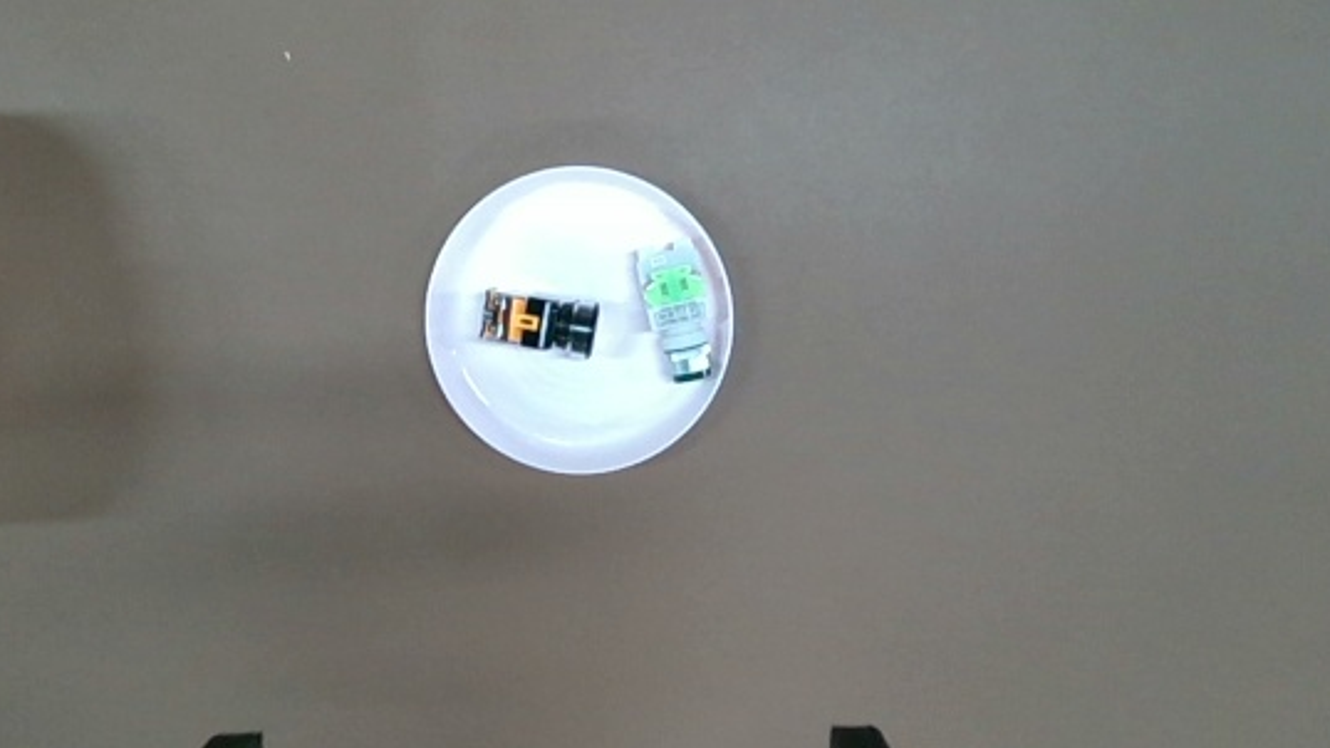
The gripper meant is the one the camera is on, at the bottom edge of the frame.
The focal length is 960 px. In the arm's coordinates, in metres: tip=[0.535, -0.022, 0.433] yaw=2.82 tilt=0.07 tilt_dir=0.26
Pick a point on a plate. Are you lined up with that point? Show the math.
Plate: pixel (563, 231)
Going straight down, the gripper lands at: (625, 386)
Gap right in the image ≈ -0.037 m
Gap up in the image ≈ 0.094 m
Image right, in the arm's axes = (cos(yaw), sin(yaw)) = (cos(2.82), sin(2.82)) = (-0.949, 0.316)
Image up, in the arm's axes = (-sin(yaw), cos(yaw)) = (-0.316, -0.949)
Move = gap right · image right + gap up · image up = -0.037 · (-0.949, 0.316) + 0.094 · (-0.316, -0.949) = (0.005, -0.101) m
Goal = tip + move = (0.535, -0.022) + (0.005, -0.101) = (0.540, -0.123) m
Distance to move = √(0.005² + (-0.101)²) = 0.101 m
Lined up (within 0.02 m)? 0.101 ≥ 0.02, so no
